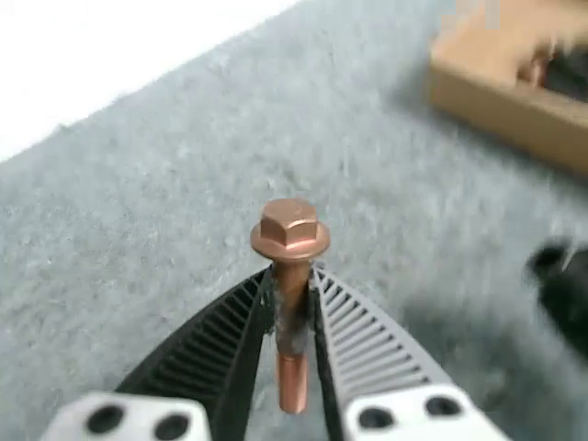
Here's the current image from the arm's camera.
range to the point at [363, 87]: 334 millimetres
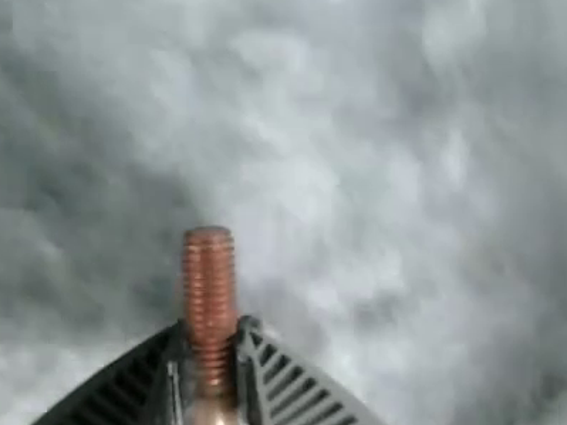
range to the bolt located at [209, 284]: 118 millimetres
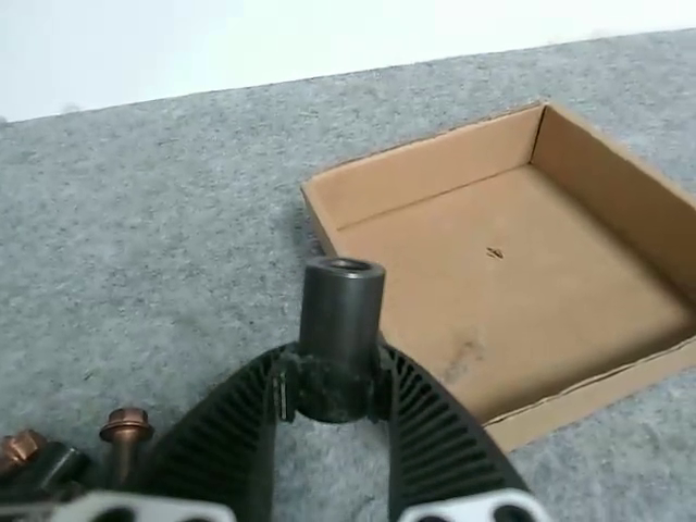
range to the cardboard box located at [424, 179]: 284 millimetres
